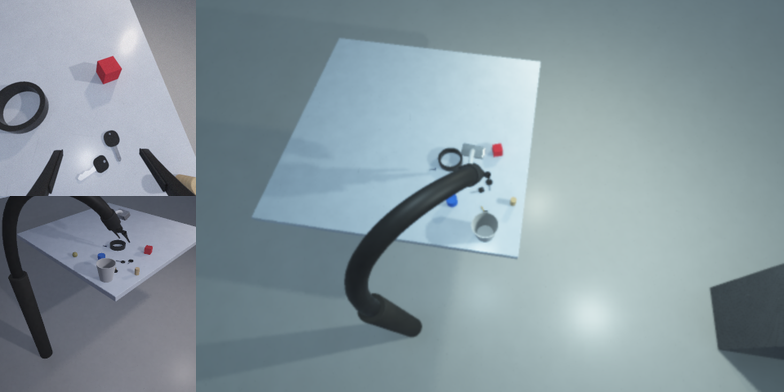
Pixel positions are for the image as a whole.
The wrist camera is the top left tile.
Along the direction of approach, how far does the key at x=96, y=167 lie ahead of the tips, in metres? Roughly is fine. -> 0.08 metres
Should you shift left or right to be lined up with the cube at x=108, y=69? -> right
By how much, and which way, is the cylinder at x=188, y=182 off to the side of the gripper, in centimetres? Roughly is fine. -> right by 12 centimetres
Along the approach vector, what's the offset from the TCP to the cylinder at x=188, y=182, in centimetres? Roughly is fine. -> 5 centimetres
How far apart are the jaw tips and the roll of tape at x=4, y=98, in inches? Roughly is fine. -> 9 inches
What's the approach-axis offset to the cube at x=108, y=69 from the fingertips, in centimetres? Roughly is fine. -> 15 centimetres
